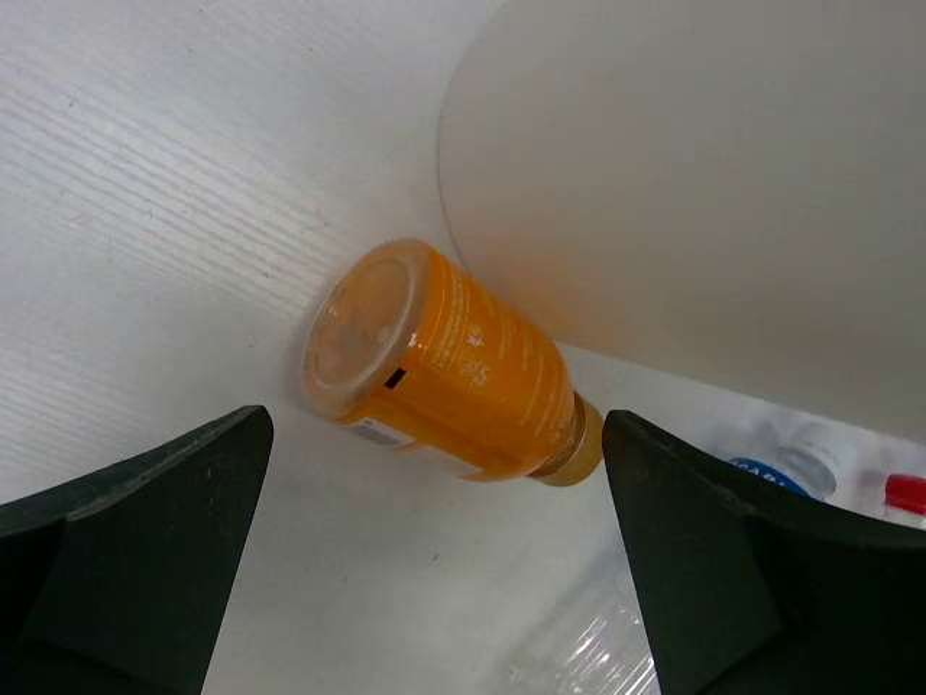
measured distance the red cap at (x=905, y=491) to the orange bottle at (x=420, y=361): 33.0 cm
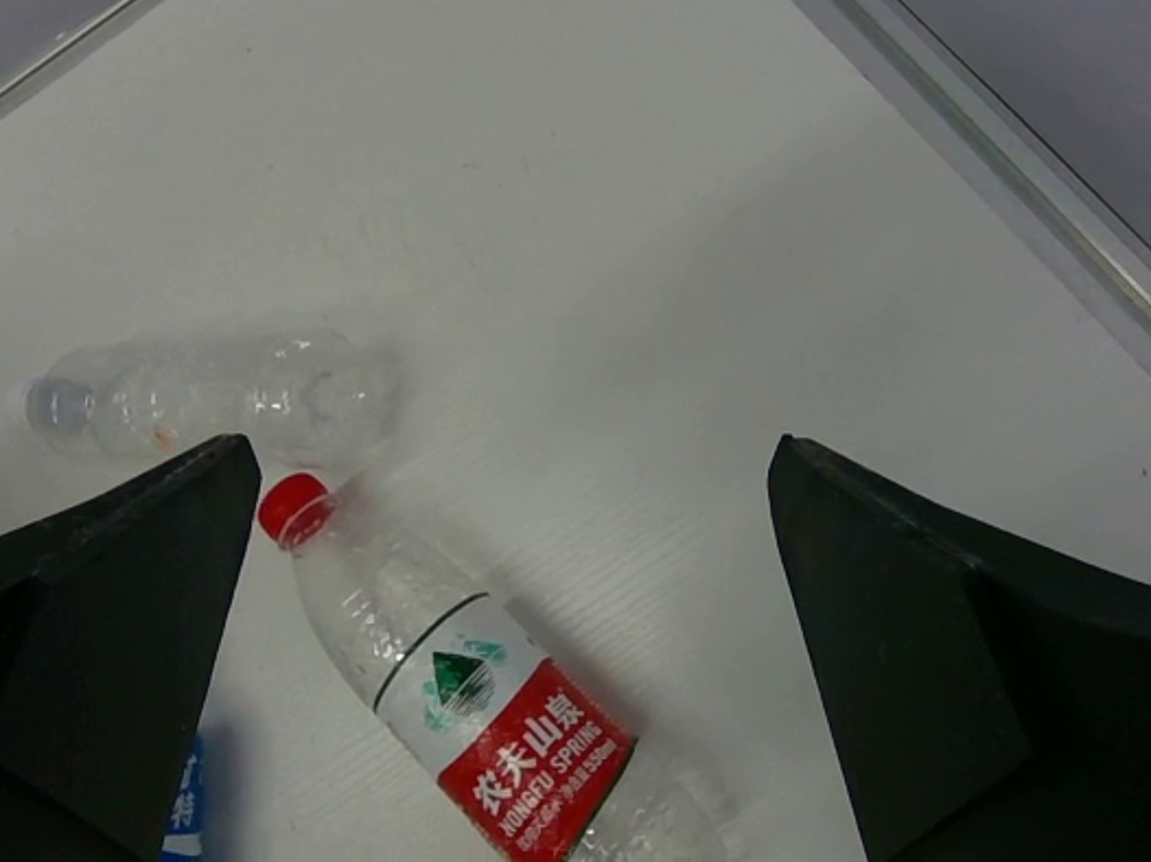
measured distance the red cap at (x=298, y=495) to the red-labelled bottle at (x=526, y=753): 14.8 cm
